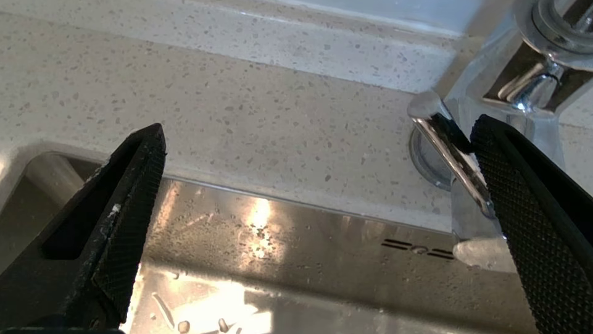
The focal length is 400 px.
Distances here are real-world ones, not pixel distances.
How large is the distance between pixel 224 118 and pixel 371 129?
10.4 centimetres

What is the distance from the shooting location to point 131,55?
300 millimetres

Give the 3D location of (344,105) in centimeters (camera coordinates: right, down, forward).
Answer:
(3.4, -4.5, 29.6)

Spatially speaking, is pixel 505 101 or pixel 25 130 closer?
pixel 505 101

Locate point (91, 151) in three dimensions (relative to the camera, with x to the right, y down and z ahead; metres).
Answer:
(-0.135, -0.010, 0.260)

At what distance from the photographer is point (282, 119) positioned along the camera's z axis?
0.929 ft

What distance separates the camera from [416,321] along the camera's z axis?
0.40 metres

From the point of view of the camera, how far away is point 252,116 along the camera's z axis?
282mm

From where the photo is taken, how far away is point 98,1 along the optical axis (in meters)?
0.28

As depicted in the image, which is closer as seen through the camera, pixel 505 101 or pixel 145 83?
pixel 505 101

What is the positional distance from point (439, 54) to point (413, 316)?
0.827ft

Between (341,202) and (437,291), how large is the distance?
0.15 meters

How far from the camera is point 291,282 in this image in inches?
15.08

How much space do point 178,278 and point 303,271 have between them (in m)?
0.13

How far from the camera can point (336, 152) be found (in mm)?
272

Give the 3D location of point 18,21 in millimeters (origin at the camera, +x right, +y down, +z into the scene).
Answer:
(-219, -114, 304)

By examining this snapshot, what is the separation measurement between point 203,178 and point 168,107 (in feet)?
0.21

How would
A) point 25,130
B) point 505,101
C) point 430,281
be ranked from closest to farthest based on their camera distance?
point 505,101 < point 25,130 < point 430,281

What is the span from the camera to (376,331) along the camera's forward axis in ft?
1.29

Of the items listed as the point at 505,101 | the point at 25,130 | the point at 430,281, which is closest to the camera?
the point at 505,101

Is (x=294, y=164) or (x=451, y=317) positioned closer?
(x=294, y=164)

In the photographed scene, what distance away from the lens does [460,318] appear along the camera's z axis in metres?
0.39

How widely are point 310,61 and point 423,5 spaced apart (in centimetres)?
8.6
